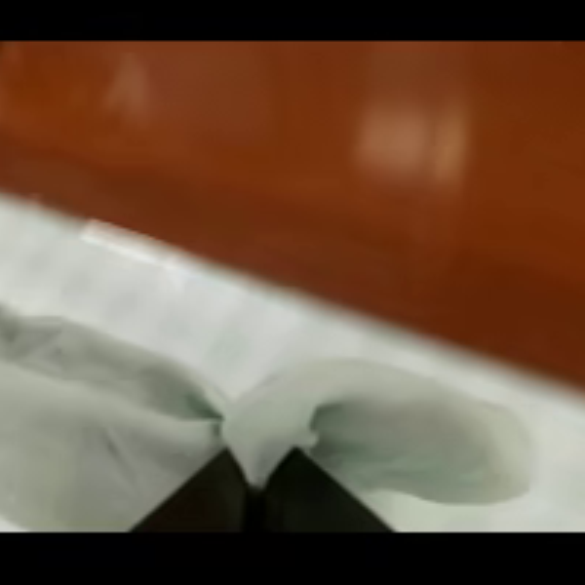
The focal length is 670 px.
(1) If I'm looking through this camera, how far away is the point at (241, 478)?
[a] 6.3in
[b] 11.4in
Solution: [a]
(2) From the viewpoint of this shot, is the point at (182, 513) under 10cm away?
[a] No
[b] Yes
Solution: [a]
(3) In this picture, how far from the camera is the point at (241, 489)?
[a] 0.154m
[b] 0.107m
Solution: [a]
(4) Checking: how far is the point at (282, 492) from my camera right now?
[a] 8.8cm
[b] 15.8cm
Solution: [b]
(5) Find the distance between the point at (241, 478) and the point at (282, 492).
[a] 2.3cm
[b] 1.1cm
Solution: [b]
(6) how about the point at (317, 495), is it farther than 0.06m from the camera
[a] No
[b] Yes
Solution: [b]
